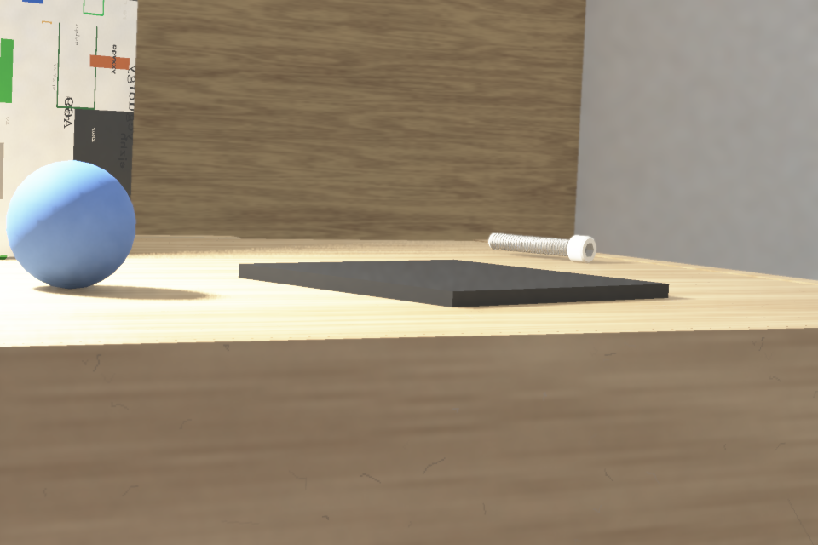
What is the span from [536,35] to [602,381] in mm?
4152

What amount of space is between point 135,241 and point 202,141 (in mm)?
3388

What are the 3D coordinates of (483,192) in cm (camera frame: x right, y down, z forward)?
(17.5, -18.9, 447.3)

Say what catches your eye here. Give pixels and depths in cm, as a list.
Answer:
- tile [453,282]: 49.4 cm

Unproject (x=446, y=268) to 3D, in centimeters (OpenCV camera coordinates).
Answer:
(1.1, -0.1, 54.3)

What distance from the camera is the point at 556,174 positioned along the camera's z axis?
4.60 metres

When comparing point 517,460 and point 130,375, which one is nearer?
point 130,375

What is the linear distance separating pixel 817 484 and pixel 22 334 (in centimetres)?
20.1

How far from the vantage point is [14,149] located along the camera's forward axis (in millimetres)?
554

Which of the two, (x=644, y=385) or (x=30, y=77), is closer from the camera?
(x=644, y=385)

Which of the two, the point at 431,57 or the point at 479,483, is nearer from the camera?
the point at 479,483

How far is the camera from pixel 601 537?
0.43 meters

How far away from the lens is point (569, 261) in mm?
660

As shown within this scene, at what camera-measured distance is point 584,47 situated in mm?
4611

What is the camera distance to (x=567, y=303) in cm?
49.2

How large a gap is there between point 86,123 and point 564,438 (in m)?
0.22

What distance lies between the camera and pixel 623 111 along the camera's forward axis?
450.0 cm

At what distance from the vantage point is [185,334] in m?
0.38
